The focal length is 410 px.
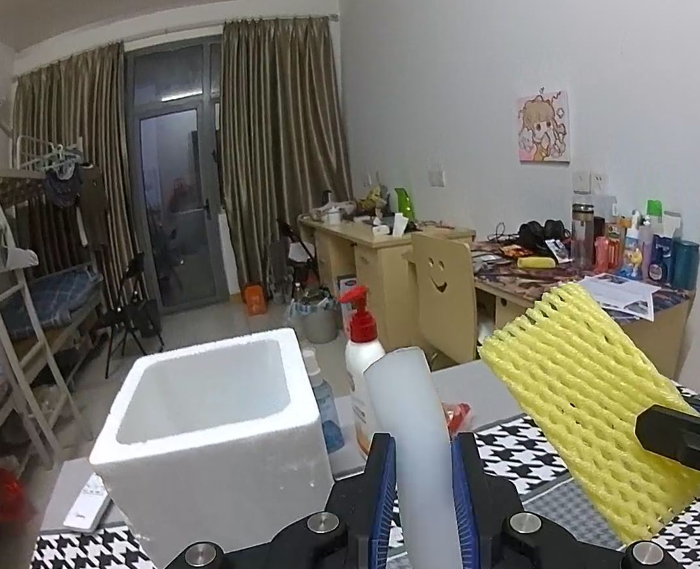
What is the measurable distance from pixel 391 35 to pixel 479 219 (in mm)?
1625

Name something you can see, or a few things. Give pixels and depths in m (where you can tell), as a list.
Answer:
- white foam strip (419, 443): 0.108 m
- yellow sleeve (590, 396): 0.133 m
- small blue bottle (326, 410)
- open white foam box (209, 403): 0.376 m
- pump bottle (361, 357)

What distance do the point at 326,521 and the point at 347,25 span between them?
403.3 centimetres

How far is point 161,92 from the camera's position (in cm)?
320.3

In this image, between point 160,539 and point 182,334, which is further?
point 182,334

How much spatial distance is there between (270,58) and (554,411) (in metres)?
3.899

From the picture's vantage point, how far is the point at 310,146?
11.826 ft

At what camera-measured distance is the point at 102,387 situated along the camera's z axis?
7.427ft

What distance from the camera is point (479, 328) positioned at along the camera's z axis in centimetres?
117.6

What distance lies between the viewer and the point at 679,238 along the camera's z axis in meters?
0.911

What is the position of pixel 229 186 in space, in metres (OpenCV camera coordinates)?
(-1.091, -0.888, 3.446)

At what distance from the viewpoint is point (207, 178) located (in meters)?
3.515

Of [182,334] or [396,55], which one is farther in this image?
[182,334]

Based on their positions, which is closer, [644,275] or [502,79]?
[644,275]

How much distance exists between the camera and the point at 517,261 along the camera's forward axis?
1245mm

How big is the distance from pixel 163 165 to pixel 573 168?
11.001 ft

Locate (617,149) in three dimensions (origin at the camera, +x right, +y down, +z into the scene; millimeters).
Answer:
(864, -494, 1092)

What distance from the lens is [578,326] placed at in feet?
0.497
